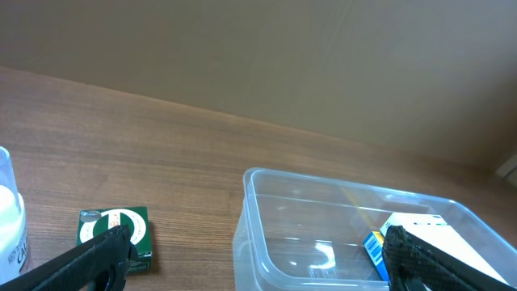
Would pulling the green box near (x=98, y=219) to the right bring it closer to the centre of the photo?

Yes.

Starting from the middle of the photo, should the arm slide left or right to touch the white bottle near (x=14, y=257)?

Left.

